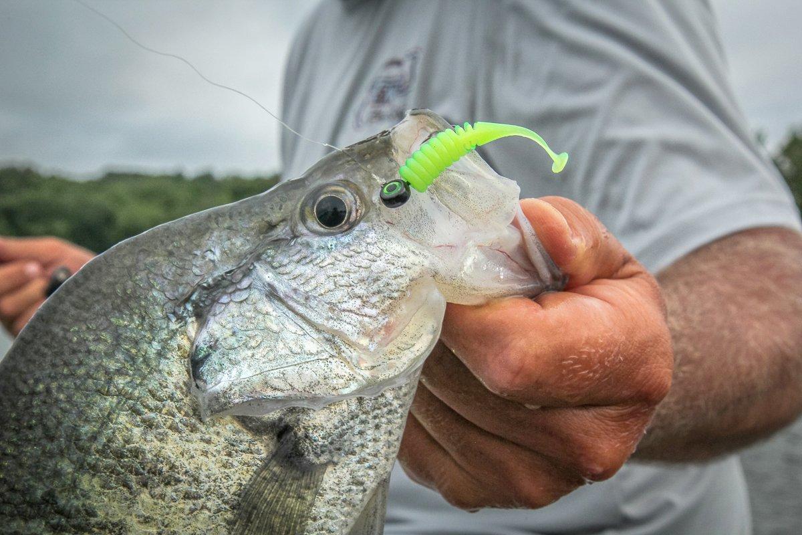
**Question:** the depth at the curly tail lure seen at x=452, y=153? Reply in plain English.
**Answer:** By my estimate, the curly tail lure seen at x=452, y=153 is 11.0 inches from the camera.

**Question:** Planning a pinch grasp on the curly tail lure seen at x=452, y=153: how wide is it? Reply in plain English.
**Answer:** From the image, the width of the curly tail lure seen at x=452, y=153 is estimated at 0.4 inches.

